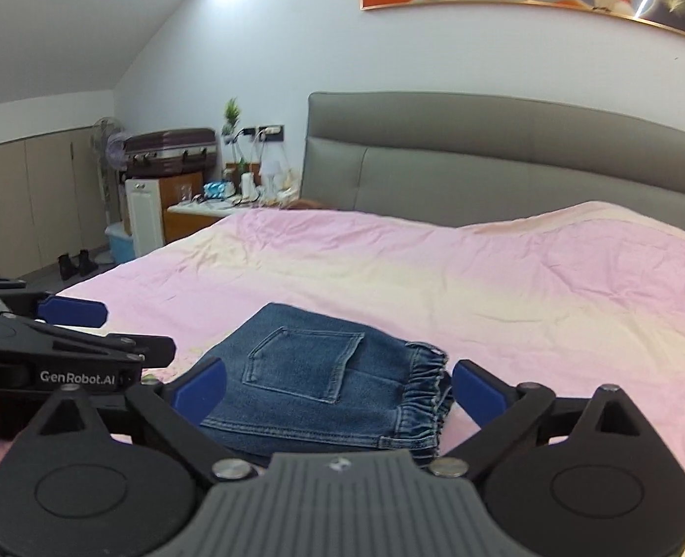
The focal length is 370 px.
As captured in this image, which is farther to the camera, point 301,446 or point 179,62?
point 179,62

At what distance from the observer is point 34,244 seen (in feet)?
8.14

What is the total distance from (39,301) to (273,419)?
0.880 ft

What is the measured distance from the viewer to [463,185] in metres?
1.22

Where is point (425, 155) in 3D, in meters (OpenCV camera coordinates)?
(0.314, -0.466, 1.308)

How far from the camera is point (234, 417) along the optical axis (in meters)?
0.38

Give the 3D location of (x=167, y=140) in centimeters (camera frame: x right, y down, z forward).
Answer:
(-101.6, -79.3, 184.8)

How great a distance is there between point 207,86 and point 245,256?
5.870 ft

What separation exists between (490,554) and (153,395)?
81 millimetres

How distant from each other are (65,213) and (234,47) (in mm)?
2299

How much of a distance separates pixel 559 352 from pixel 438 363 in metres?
0.26

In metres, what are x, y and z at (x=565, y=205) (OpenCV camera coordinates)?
(0.733, -0.237, 1.030)

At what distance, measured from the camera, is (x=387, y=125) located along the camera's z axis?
1.39 m

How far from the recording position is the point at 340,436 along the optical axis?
13.75 inches

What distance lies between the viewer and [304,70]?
167.6 centimetres

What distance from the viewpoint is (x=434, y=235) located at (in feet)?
3.35

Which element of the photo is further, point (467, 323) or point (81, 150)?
point (81, 150)

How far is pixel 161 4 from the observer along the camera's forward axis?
6.245ft

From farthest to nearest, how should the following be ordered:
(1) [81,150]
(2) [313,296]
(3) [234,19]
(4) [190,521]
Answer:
(1) [81,150] > (3) [234,19] > (2) [313,296] > (4) [190,521]

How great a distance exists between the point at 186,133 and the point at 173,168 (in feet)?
0.76

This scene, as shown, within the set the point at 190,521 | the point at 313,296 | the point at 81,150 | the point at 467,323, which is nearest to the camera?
the point at 190,521

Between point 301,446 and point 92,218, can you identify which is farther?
point 92,218

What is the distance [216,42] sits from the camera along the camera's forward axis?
6.335 feet
